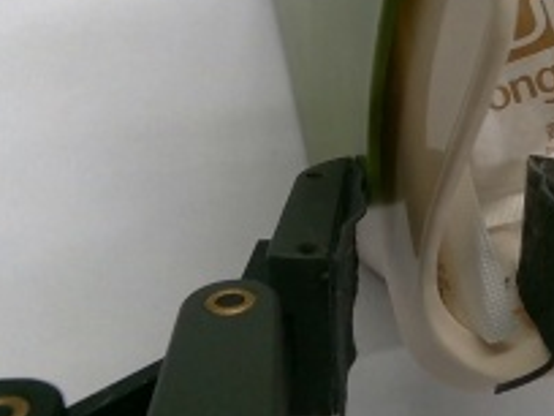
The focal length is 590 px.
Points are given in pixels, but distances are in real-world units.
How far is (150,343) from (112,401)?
0.252 feet

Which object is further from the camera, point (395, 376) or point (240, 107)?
point (240, 107)

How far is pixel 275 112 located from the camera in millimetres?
182

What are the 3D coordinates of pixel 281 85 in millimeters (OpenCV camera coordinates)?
(2, -38, 187)

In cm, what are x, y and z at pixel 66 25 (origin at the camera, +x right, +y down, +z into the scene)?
(-6.5, -5.8, 20.0)

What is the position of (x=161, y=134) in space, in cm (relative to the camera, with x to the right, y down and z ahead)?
(-3.2, -2.1, 17.9)

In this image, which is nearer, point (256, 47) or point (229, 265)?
point (229, 265)

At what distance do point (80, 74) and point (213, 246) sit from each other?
72mm

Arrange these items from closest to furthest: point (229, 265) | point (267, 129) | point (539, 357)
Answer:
point (539, 357), point (229, 265), point (267, 129)

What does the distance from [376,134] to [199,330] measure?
1.59 inches

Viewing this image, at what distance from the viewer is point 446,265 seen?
9.5 centimetres

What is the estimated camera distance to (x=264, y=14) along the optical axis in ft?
0.67

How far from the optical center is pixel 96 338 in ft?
0.49

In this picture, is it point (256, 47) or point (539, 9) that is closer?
point (539, 9)

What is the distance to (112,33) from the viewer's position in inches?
7.82

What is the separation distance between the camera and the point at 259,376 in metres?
0.06

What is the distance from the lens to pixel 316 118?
15.3 cm

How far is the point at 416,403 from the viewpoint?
13.8 centimetres

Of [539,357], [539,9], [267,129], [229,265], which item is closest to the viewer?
[539,357]

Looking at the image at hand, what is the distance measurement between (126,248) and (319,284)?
3.76 inches

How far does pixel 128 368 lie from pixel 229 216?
0.149 feet

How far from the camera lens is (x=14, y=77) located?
0.623ft

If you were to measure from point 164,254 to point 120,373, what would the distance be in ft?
0.10
